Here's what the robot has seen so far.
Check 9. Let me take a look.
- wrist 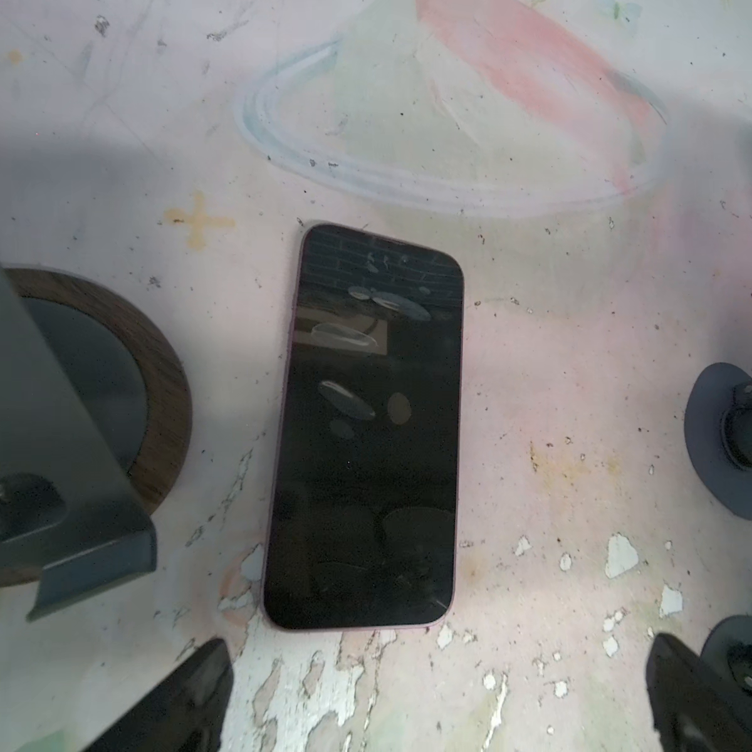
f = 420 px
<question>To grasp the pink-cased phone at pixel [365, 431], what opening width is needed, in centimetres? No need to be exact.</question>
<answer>roughly 7 centimetres</answer>
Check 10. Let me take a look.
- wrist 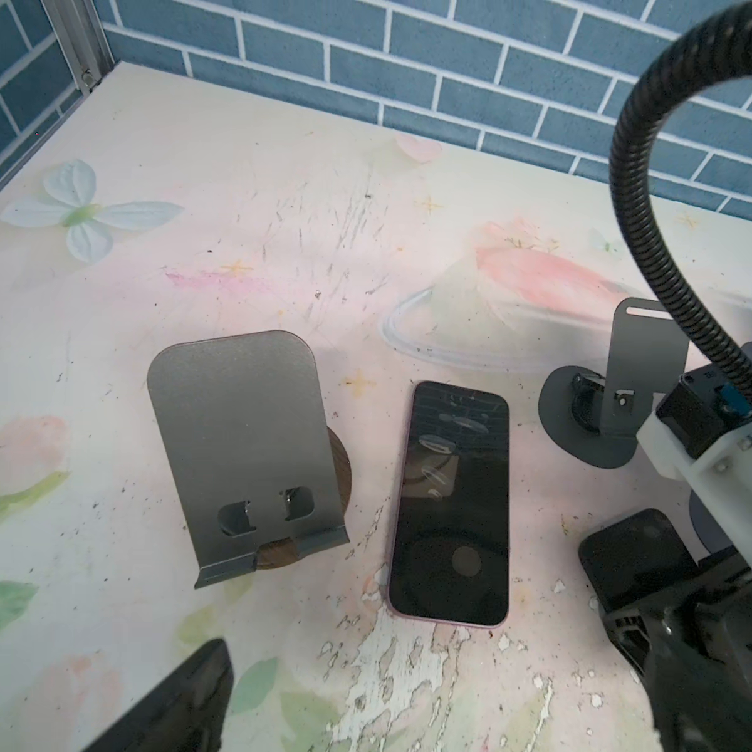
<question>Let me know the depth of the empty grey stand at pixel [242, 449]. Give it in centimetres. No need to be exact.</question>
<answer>roughly 19 centimetres</answer>
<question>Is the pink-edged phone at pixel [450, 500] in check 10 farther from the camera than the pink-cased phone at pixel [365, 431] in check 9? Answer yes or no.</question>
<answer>yes</answer>
